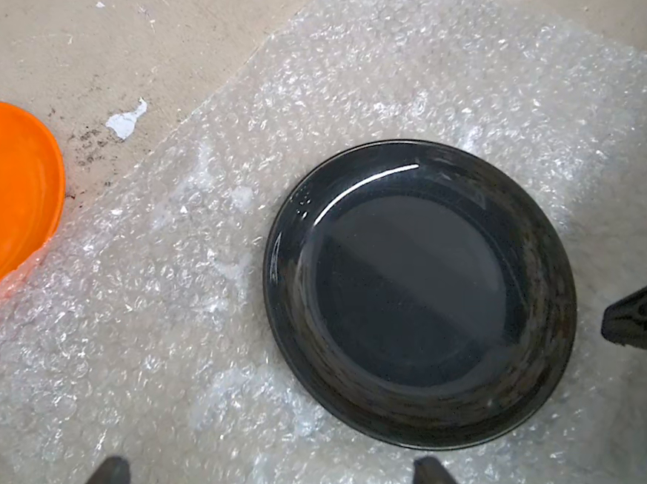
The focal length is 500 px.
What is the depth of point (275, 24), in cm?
35.6
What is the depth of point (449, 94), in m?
0.318
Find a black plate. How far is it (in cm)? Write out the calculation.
Pixel: (417, 277)
Endpoints: (315, 398), (523, 191)
Size in the image = √((523 − 315)² + (398 − 191)²) = 293 px
Actual size ≈ 14.9 cm
Distance from the camera = focal length × actual size ÷ size in the image = 500 × 14.9 ÷ 293 = 25.4 cm
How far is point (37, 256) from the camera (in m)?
0.289
